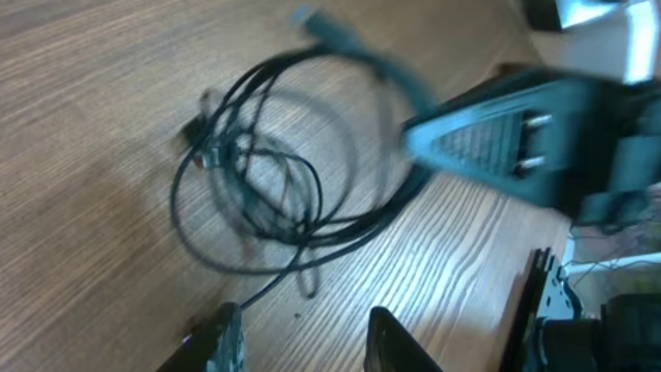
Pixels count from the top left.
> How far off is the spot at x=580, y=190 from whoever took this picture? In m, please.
about 0.220 m
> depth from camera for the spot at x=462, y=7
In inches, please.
about 27.8 in
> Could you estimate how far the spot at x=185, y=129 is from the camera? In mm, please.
about 331 mm
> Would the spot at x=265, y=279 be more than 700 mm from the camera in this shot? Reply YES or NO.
NO
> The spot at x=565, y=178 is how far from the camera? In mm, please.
about 227 mm
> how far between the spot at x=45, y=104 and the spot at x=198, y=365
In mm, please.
about 269 mm
